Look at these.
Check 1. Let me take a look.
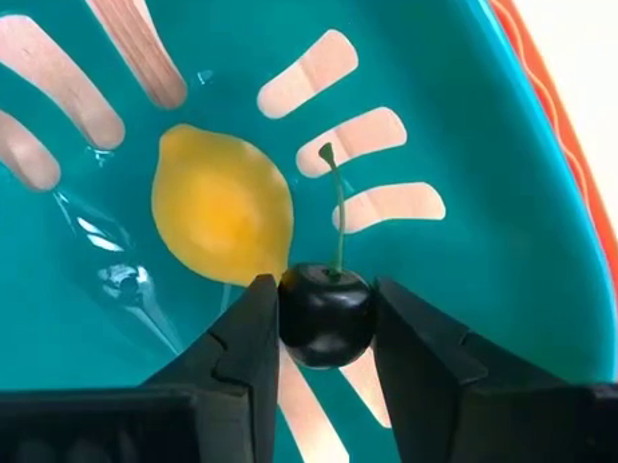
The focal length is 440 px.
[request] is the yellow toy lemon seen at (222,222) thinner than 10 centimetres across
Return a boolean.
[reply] true
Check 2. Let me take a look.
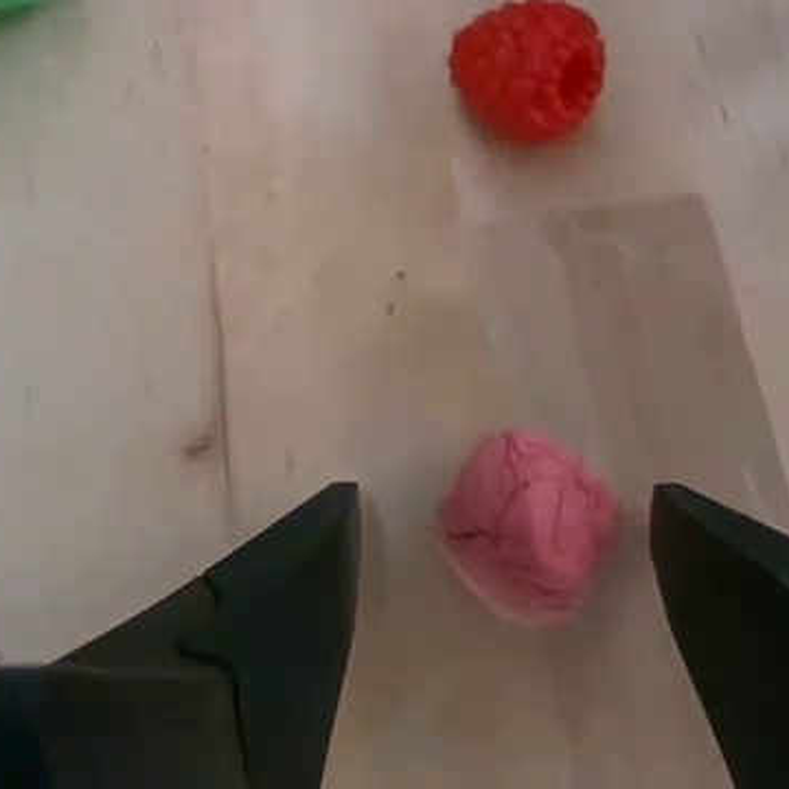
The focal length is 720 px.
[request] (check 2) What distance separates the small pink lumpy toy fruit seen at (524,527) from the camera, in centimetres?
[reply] 9.3
